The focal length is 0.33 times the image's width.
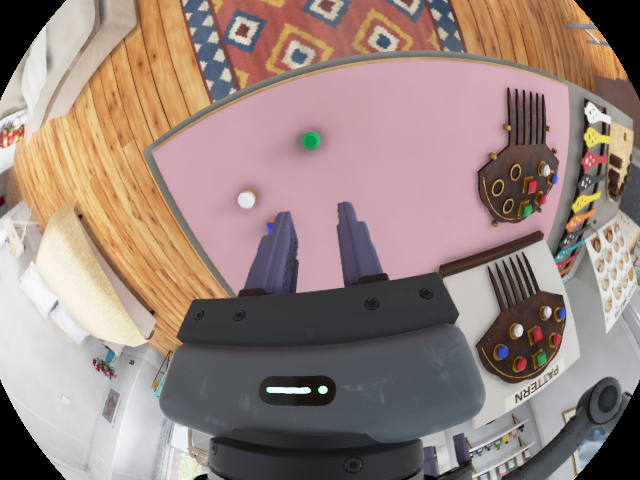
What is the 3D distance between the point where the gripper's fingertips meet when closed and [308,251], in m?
0.092

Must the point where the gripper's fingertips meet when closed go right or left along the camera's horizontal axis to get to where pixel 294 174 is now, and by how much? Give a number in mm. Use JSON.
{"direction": "left", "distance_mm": 21}

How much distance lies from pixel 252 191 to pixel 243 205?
0.053 feet

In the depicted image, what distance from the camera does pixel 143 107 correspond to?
0.715 metres

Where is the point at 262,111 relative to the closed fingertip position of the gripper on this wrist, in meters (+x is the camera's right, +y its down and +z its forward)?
(-0.048, -0.099, 0.002)

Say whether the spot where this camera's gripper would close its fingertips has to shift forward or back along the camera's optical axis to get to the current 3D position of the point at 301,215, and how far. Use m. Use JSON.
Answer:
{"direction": "forward", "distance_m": 0.061}

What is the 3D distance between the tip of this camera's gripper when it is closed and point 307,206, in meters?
0.060

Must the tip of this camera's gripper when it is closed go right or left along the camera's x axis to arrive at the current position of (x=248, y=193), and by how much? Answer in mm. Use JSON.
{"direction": "left", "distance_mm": 65}

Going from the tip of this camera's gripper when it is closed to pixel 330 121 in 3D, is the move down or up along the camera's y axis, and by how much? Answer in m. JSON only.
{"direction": "up", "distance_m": 0.090}

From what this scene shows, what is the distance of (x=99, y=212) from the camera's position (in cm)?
105.8

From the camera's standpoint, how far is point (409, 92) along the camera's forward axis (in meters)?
0.143

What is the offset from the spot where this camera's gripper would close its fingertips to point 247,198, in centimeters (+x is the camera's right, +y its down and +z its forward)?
(-6.5, -2.6, 3.2)

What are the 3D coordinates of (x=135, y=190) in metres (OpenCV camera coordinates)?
(-1.233, -0.331, 0.998)

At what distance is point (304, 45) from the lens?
2.125 ft

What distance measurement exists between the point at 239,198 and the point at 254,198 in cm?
1.5

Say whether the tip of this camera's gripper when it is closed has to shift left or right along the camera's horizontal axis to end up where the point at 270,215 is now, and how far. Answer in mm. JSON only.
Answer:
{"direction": "left", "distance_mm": 49}

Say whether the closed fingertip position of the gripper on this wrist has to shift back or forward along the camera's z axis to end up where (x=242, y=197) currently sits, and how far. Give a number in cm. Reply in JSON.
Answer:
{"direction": "forward", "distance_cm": 3.1}

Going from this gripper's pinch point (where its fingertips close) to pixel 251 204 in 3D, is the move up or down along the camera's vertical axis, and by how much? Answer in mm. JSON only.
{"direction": "up", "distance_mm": 22}

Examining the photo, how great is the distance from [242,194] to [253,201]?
13mm

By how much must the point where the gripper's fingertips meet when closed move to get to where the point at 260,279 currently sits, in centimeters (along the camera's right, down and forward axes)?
(-2.4, 3.0, -6.2)
